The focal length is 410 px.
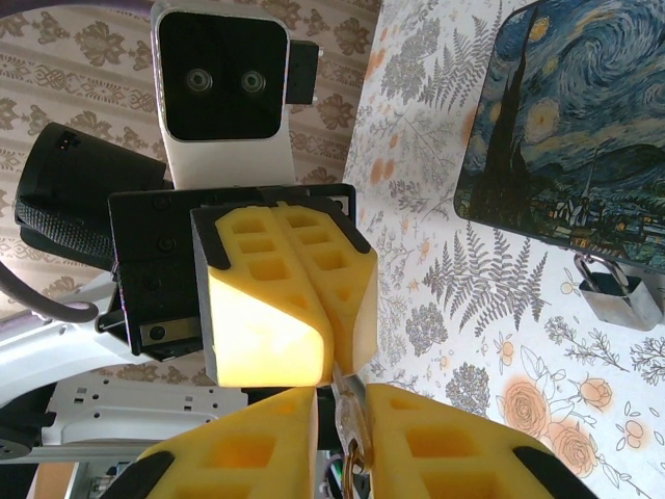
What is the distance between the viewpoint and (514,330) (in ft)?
0.99

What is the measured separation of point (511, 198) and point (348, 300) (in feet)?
0.50

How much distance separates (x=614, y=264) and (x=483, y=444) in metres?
0.18

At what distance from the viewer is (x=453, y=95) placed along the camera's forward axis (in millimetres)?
431

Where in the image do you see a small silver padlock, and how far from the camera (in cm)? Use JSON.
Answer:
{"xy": [621, 299], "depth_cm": 20.3}

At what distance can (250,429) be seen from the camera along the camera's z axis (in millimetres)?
70

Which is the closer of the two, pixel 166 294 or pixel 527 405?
pixel 166 294

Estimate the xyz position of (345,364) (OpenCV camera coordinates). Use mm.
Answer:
(2, 28, 98)

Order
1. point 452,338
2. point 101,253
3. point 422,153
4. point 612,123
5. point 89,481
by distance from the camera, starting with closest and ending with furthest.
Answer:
point 612,123, point 101,253, point 452,338, point 422,153, point 89,481

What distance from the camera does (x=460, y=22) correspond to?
43.9 centimetres

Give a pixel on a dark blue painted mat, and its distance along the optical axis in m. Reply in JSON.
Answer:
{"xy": [560, 125], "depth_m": 0.196}

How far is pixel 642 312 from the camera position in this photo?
203 millimetres

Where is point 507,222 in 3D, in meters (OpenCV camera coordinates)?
(0.094, -0.014, 0.220)

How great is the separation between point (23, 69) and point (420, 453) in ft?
2.64

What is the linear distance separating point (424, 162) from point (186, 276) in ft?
1.20

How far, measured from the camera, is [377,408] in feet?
0.25

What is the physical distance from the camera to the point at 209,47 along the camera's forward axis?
13.0cm

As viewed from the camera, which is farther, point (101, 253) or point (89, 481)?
point (89, 481)

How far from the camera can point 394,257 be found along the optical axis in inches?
19.64

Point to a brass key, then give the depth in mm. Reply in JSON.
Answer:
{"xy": [351, 412], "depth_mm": 90}
